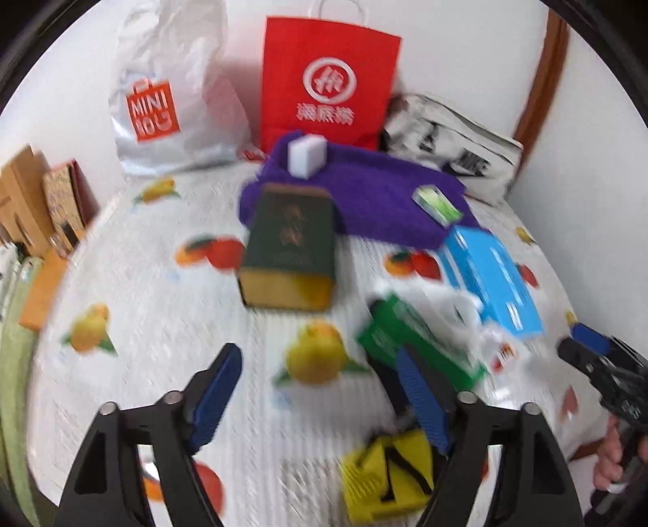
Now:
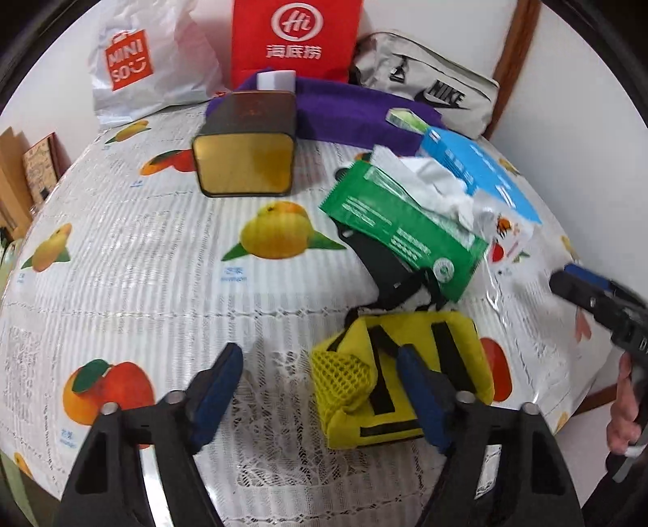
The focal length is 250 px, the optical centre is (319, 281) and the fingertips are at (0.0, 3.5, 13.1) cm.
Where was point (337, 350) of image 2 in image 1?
[361, 466]
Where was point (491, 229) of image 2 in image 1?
[494, 352]
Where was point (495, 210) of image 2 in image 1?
[500, 337]
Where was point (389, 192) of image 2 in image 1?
[413, 329]
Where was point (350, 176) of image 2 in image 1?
[383, 310]
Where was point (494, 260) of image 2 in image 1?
[495, 371]
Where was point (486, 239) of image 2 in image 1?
[488, 363]
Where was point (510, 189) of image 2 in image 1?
[520, 304]
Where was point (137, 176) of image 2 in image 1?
[173, 263]
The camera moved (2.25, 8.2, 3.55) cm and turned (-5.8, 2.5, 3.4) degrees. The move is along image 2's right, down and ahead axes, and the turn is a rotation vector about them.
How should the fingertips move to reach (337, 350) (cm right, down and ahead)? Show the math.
In image 1: (361, 466)
Lens distortion: too large to triangulate
Depth by eye ≈ 12.0 cm
Right of the camera = (x − centre x) × depth / focal length = (337 − 319) × 12.0 / 250 = 0.9 cm
Down from the camera = (y − centre y) × depth / focal length = (350 − 281) × 12.0 / 250 = 3.3 cm
Offset = (right, down, depth) − fingertips = (0.9, 3.3, 12.0) − (0.0, 3.5, 13.1) = (0.9, -0.2, -1.1) cm
Would the fingertips close on that exact spot? yes
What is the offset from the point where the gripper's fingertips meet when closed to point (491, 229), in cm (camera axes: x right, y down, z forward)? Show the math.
In image 1: (494, 352)
Lens distortion: too large to triangulate
Depth by eye ≈ 17.0 cm
Right of the camera ≈ 14.4 cm
Down from the camera ≈ -4.3 cm
Offset = (right, down, depth) − fingertips = (14.4, -4.3, 17.0) − (0.0, 3.5, 13.1) = (14.4, -7.8, 3.9) cm
Would the fingertips close on that exact spot? no
